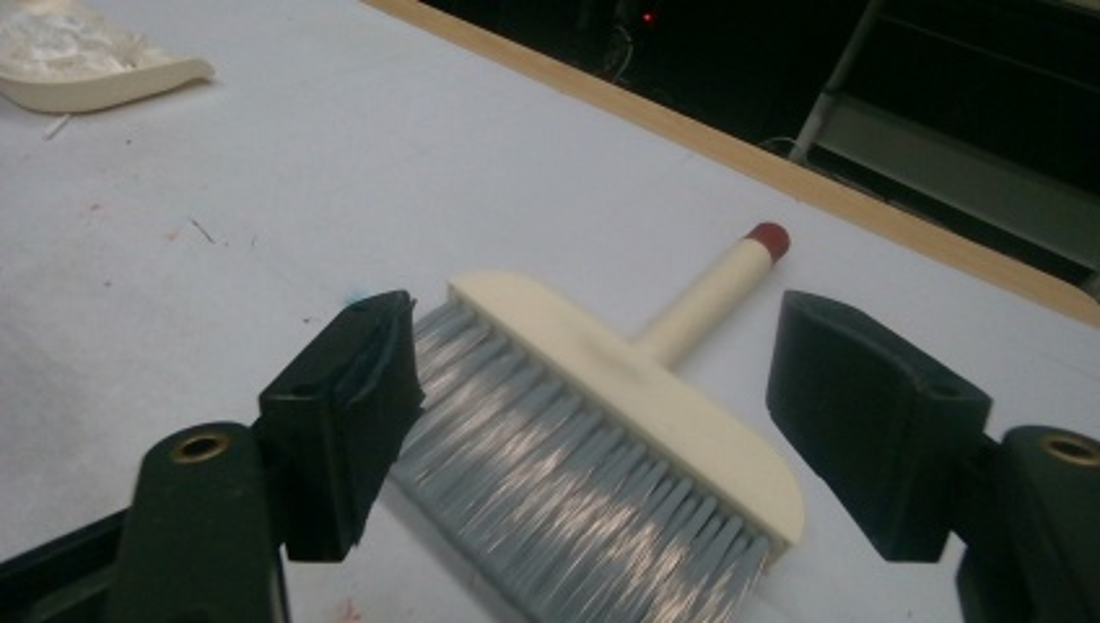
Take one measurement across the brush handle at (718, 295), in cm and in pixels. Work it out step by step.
Real span ≈ 2.0 cm
Edge pixels: (701, 278), (730, 308)
Apparent span = sqrt((730 - 701)^2 + (308 - 278)^2) = 42 px
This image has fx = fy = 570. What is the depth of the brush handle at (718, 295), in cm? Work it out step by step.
Distance = focal length * real span / apparent span = 570 * 2.0 / 42 = 27.1 cm
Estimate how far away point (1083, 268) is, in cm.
124.0
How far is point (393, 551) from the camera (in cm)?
17.7
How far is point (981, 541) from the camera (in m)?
0.066
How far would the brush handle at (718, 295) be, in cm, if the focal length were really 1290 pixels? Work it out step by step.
Distance = focal length * real span / apparent span = 1290 * 2.0 / 42 = 61.4 cm
